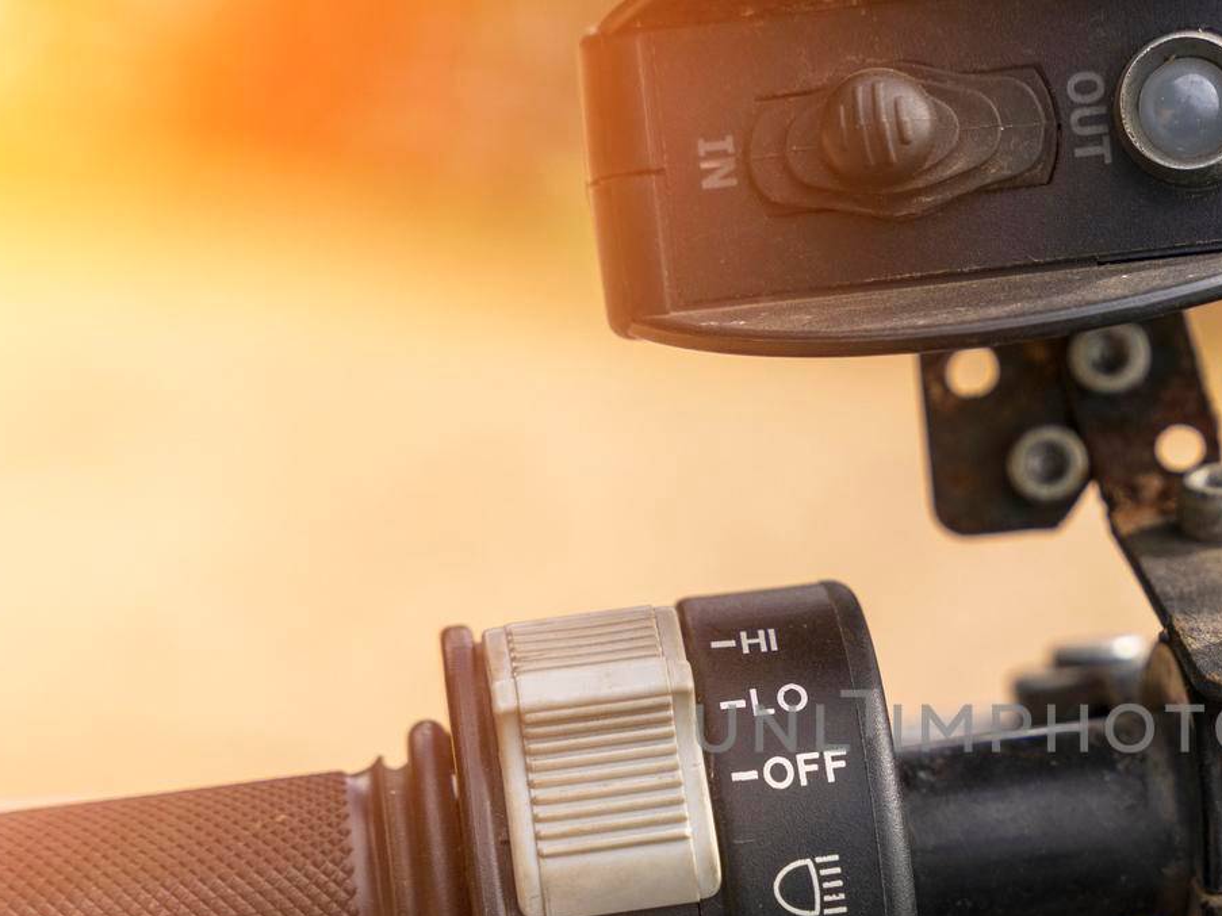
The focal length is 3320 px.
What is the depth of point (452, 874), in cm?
34.2
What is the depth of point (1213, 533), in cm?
36.8
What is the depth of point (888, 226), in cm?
34.0
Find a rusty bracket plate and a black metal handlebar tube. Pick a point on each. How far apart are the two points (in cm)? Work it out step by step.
Rusty bracket plate: at (1149, 509), depth ≈ 38.4 cm
Black metal handlebar tube: at (1048, 832), depth ≈ 35.5 cm
Gap across the image ≈ 3.8 cm
Depth gap = 38.4 − 35.5 = 2.9 cm
Straight-line distance = √(gap across the image² + depth gap²) = √(3.8² + 2.9²) = 4.8 cm
